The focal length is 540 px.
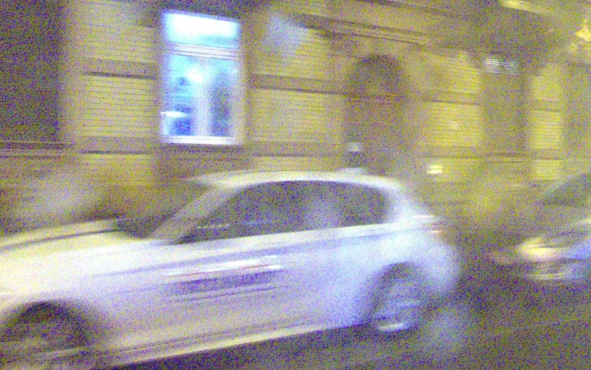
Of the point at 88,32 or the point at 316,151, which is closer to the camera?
the point at 88,32

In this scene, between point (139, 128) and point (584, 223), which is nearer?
point (584, 223)

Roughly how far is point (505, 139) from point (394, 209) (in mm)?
7641

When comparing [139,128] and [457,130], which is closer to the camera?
[139,128]

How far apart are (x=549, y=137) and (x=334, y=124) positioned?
561 centimetres

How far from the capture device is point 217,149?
8.83 m

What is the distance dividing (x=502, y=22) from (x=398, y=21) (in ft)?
6.88

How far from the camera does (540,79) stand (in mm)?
11662

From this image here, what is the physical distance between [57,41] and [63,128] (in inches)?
46.9

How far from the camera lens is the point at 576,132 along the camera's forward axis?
12.5m

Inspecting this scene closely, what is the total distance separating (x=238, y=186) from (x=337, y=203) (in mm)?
954

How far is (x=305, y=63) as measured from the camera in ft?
30.6

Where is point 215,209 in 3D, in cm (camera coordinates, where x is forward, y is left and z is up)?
(431, 60, -17)

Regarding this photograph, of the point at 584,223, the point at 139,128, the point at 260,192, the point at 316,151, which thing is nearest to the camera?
the point at 260,192

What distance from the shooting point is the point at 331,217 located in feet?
15.3

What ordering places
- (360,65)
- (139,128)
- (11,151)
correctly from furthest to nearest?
1. (360,65)
2. (139,128)
3. (11,151)

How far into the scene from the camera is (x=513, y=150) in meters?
11.4

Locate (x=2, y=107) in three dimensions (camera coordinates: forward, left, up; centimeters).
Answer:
(778, 386, 101)

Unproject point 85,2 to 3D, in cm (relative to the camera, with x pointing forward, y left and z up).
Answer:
(798, 294, 249)

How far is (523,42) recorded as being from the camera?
11396 mm

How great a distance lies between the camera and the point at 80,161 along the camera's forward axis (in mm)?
8055

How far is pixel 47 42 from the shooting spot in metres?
7.98

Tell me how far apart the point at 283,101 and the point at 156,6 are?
2399 millimetres
